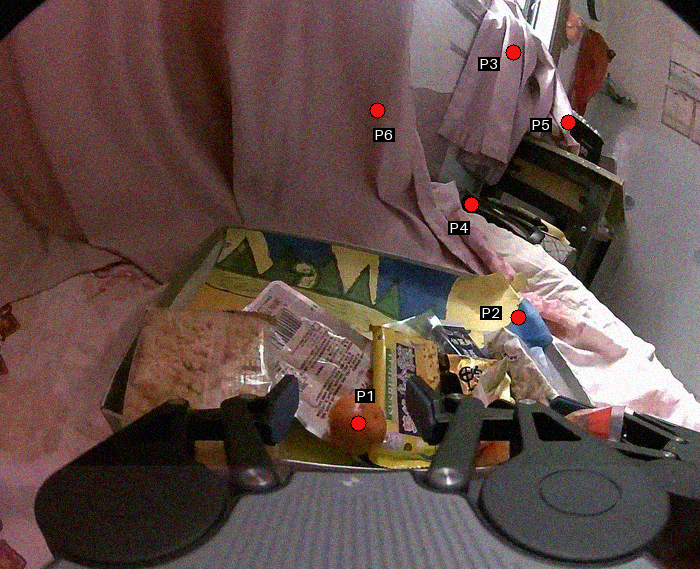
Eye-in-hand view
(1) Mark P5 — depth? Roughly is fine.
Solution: 0.58 m
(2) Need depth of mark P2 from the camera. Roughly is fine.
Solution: 0.34 m
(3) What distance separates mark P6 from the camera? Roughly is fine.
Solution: 0.40 m
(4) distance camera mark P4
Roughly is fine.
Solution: 0.62 m
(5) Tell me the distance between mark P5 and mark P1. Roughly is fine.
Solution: 0.86 m
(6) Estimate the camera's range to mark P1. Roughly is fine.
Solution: 0.16 m
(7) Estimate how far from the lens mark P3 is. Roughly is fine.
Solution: 0.53 m
